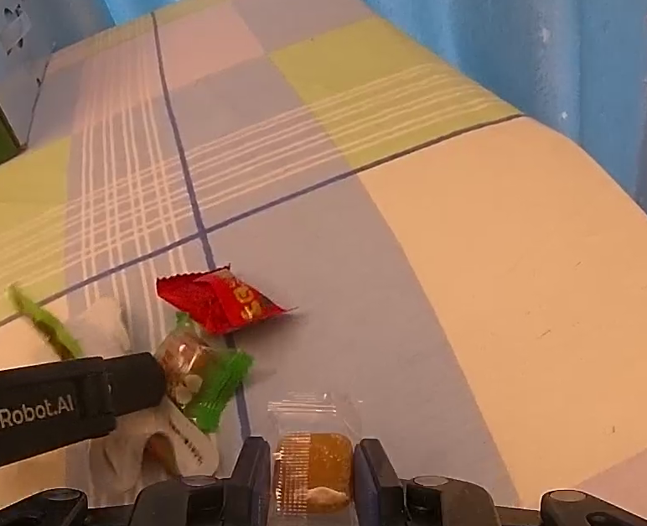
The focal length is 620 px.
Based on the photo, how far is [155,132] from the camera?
0.38 metres

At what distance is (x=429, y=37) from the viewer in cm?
74.1

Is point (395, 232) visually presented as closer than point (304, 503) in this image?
No

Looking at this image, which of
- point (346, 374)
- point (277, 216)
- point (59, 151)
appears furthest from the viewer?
point (59, 151)

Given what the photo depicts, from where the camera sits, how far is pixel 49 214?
0.34 meters

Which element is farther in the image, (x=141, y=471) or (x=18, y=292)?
(x=18, y=292)

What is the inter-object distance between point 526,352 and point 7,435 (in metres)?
0.16

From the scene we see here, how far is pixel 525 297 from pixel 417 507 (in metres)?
0.14

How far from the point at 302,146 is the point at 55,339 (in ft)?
0.52

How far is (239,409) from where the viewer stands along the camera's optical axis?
0.22m

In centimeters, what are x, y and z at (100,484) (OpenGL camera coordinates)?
(-7.9, -7.8, -20.3)

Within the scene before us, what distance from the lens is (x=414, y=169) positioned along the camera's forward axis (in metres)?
0.29

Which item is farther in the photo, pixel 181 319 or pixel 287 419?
pixel 181 319

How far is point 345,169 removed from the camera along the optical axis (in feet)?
0.99

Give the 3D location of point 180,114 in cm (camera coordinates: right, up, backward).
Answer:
(-9.1, 9.6, -38.9)

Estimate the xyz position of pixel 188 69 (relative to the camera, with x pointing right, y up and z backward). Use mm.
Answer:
(-99, 144, -442)

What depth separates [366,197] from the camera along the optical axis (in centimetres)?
28.2

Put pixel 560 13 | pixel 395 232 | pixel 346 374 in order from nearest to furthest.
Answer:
pixel 346 374 < pixel 395 232 < pixel 560 13

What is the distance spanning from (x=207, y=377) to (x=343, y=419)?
0.171 ft

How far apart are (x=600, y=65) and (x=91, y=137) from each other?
0.63 m

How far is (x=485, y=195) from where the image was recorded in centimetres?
26.6

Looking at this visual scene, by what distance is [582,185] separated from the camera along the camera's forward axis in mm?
255

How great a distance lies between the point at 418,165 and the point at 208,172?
0.11 m
